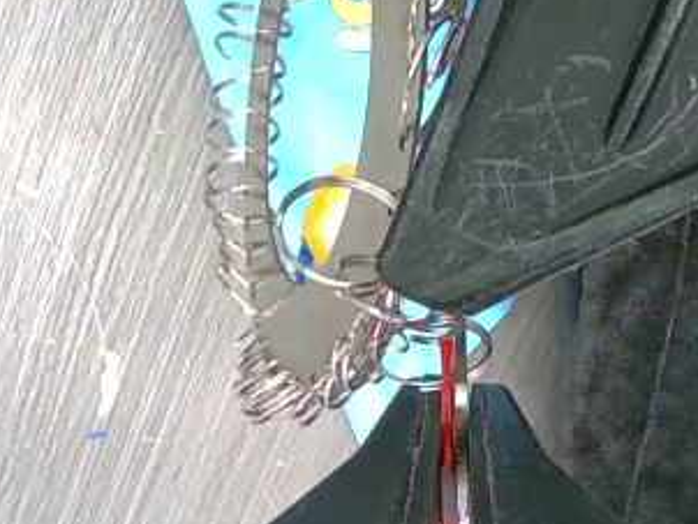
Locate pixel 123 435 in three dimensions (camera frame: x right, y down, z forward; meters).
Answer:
(-0.100, 0.078, 0.421)

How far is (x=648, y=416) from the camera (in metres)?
0.336

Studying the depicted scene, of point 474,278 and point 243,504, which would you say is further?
point 243,504

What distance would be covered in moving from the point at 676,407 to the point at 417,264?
248 millimetres

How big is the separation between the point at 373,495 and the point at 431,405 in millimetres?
36

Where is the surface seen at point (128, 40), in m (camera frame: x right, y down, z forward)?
(-0.082, -0.083, 0.358)

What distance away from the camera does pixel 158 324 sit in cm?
40.5

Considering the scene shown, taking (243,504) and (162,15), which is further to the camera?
(243,504)

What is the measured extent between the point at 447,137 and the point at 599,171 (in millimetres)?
19

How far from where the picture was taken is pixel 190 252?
39.6 centimetres

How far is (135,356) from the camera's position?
0.407 m

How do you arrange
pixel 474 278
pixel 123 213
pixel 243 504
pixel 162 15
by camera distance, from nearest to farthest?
pixel 474 278
pixel 162 15
pixel 123 213
pixel 243 504

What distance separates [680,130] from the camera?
0.105 metres

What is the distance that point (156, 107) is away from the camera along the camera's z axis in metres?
0.370

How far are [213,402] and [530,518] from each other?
352 millimetres

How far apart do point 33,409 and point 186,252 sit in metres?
0.094

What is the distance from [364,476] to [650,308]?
254 mm

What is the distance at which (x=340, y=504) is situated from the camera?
3.64 inches

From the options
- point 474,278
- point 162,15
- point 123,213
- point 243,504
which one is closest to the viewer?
point 474,278

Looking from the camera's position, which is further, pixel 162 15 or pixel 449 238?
pixel 162 15

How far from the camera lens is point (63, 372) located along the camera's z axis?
0.403 metres

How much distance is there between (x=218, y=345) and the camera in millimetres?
416

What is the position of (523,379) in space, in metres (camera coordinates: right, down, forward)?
(0.092, 0.062, 0.467)
